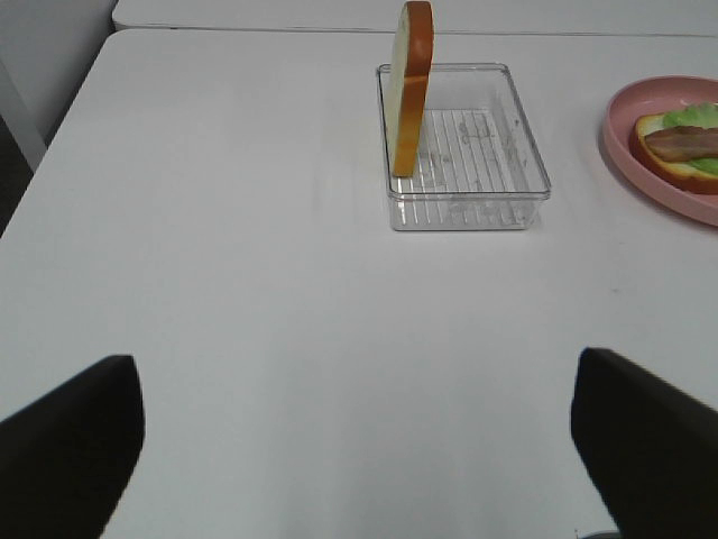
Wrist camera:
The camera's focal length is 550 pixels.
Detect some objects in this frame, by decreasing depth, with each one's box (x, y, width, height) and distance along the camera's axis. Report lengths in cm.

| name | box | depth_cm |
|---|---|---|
| pink plate | [602, 76, 116, 150] | 58.8 |
| bread slice | [629, 113, 89, 81] | 50.0 |
| bread slice | [385, 1, 48, 175] | 44.1 |

